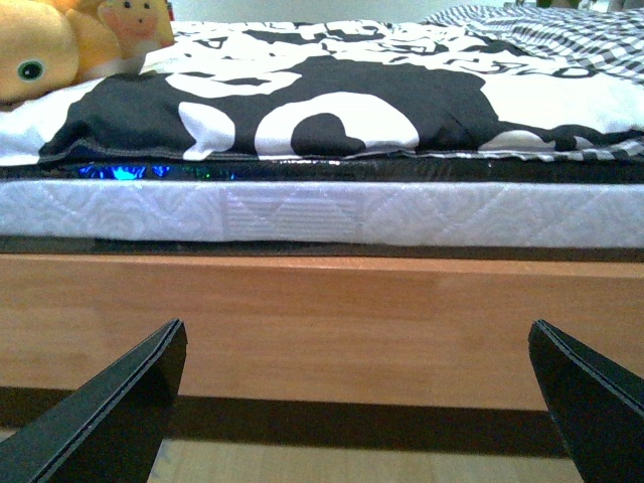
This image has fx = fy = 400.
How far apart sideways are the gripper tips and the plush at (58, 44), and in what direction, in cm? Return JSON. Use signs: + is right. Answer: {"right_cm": -22.5}
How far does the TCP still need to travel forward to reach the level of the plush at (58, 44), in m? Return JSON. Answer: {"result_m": 0.288}
